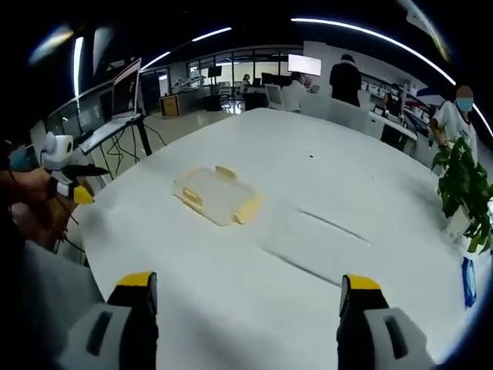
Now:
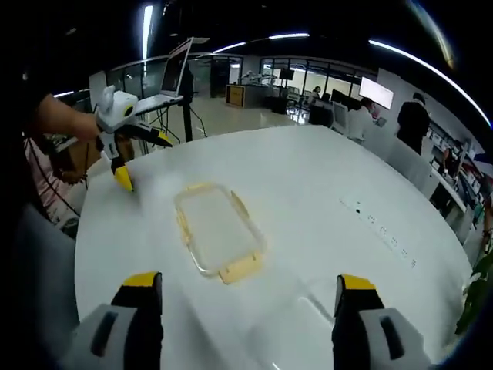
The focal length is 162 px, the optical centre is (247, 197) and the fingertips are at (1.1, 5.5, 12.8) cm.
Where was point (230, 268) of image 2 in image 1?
[241, 211]
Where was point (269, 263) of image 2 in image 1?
[264, 200]
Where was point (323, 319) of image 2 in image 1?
[318, 221]
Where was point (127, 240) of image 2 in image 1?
[145, 235]
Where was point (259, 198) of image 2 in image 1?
[237, 167]
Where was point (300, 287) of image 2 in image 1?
[294, 208]
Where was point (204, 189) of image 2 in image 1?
[193, 172]
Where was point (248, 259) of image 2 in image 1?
[249, 202]
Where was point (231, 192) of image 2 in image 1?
[215, 167]
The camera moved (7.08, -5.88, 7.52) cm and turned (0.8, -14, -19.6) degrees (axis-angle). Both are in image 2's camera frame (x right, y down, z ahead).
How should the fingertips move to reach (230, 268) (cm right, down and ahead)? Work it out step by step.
Same point in image 1: (241, 211)
Lens distortion: too large to triangulate
Estimated depth ≈ 20.4 cm
Right of the camera ≈ -2.3 cm
Down from the camera ≈ 9.7 cm
Offset = (right, down, depth) − fingertips = (-2.3, 9.7, 20.4) − (1.1, 5.5, 12.8) = (-3.4, 4.2, 7.6) cm
Between the fingers? no
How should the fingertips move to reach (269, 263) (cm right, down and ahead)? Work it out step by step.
Same point in image 1: (264, 200)
Lens distortion: too large to triangulate
Estimated depth ≈ 21.9 cm
Right of the camera ≈ 3.1 cm
Down from the camera ≈ 9.5 cm
Offset = (right, down, depth) − fingertips = (3.1, 9.5, 21.9) − (1.1, 5.5, 12.8) = (2.0, 4.0, 9.1) cm
Between the fingers? no
